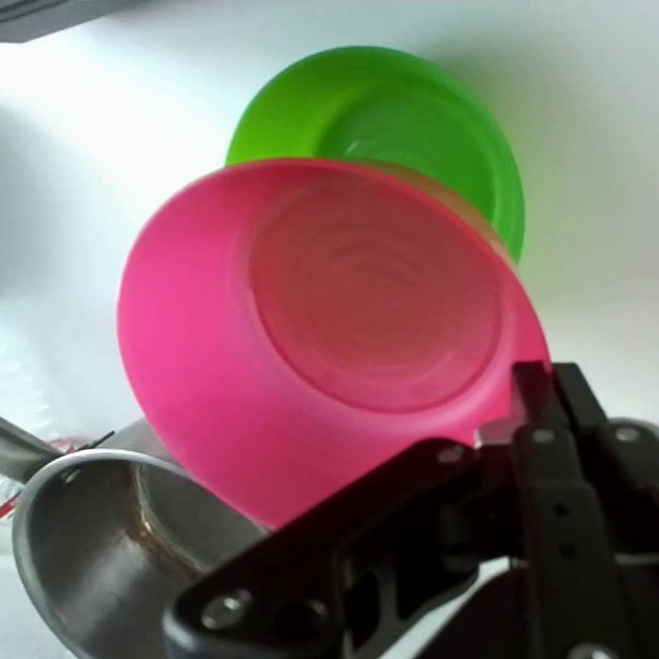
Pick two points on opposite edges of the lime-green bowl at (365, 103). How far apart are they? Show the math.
Real size ~ 10.1 cm
Opposite edges: (261, 89), (519, 176)
Size in the image = sqrt((519 - 261)**2 + (176 - 89)**2) = 272 px
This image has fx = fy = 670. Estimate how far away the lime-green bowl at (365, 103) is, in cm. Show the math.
Distance = focal length * real size / size in the image = 670 * 10.1 / 272 = 24.9 cm
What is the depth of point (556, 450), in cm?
12.3
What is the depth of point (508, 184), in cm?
25.6
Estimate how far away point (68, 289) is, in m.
0.355
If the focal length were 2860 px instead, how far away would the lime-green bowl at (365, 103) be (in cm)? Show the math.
Distance = focal length * real size / size in the image = 2860 * 10.1 / 272 = 106.2 cm
